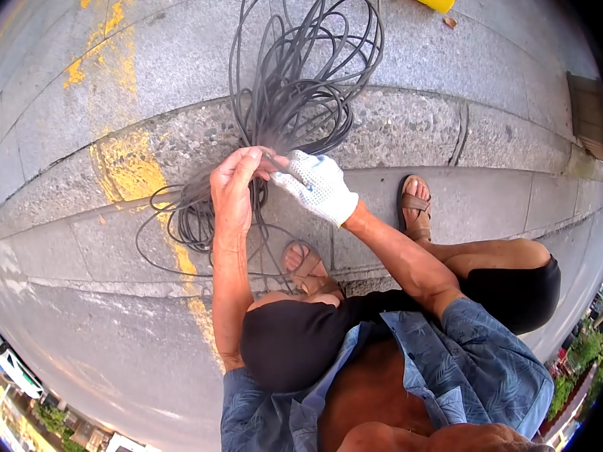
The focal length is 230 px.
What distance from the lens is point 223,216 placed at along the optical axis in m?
0.313

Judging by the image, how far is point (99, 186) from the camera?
494 mm

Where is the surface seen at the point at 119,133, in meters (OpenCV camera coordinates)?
(-0.465, -0.241, 0.425)

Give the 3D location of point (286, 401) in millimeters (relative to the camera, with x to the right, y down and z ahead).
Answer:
(-15, 225, 234)

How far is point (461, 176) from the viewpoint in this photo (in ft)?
2.025

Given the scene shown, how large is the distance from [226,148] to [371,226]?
354 millimetres

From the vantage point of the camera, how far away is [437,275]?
13.19 inches

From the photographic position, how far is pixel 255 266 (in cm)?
67.2

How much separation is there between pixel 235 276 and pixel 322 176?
21.2 centimetres

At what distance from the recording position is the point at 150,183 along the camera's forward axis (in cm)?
52.6

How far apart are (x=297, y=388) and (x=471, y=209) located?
796mm

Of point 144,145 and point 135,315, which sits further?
point 135,315

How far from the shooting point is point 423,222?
579 millimetres

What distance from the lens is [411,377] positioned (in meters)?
0.177

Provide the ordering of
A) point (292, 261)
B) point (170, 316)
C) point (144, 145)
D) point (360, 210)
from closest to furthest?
point (360, 210), point (144, 145), point (292, 261), point (170, 316)

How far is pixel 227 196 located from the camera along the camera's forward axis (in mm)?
301

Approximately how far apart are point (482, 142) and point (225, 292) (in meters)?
0.782

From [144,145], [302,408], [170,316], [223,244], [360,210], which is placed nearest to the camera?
[302,408]

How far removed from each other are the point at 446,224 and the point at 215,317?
0.736m

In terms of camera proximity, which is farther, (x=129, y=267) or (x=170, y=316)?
(x=170, y=316)

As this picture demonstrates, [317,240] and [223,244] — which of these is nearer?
[223,244]

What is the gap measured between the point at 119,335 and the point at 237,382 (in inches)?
41.39

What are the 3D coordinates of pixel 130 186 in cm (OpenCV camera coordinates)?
(-48.4, -11.3, 52.3)
